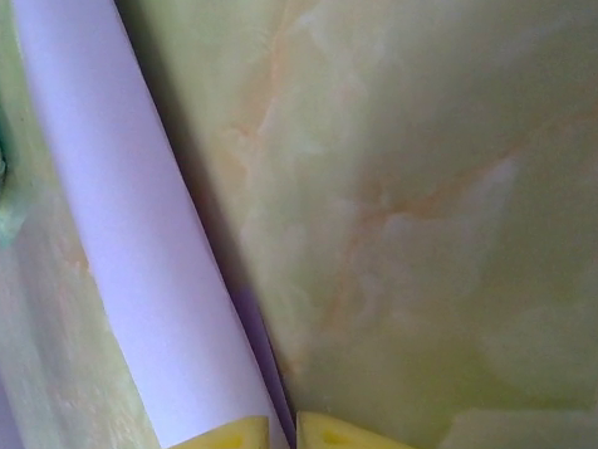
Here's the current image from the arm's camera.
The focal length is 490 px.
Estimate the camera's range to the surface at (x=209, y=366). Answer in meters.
0.110 m
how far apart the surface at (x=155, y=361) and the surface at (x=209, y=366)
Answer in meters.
0.029 m
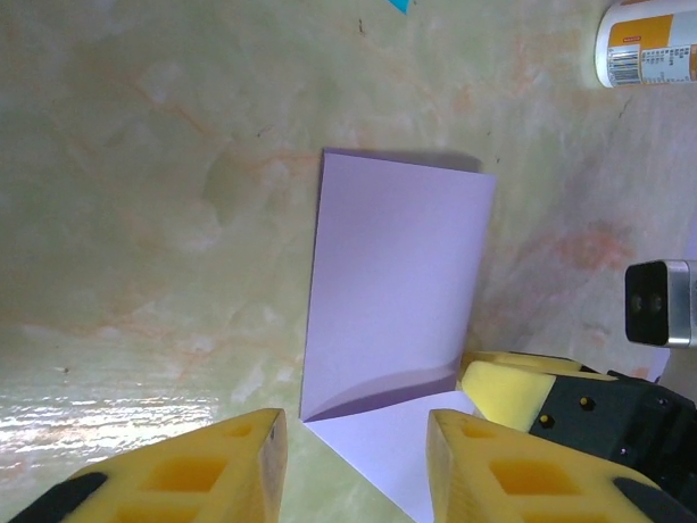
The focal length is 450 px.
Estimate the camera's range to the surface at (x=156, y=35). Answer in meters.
0.108 m
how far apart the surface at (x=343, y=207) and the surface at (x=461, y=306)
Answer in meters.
0.098 m
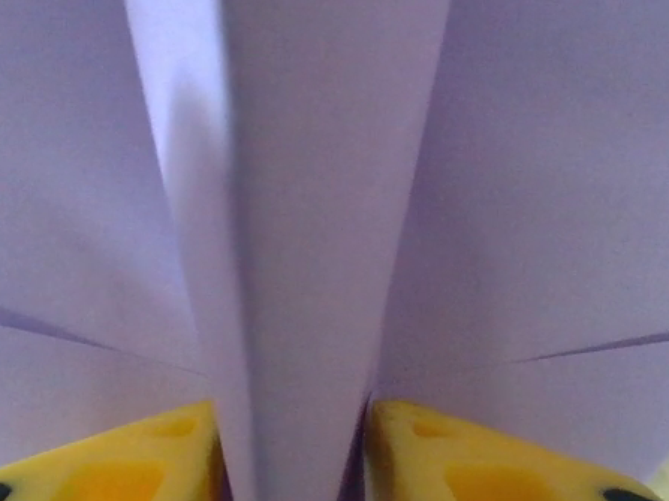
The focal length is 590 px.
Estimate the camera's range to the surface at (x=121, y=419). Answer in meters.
0.095 m
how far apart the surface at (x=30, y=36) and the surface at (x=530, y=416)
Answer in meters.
0.094 m
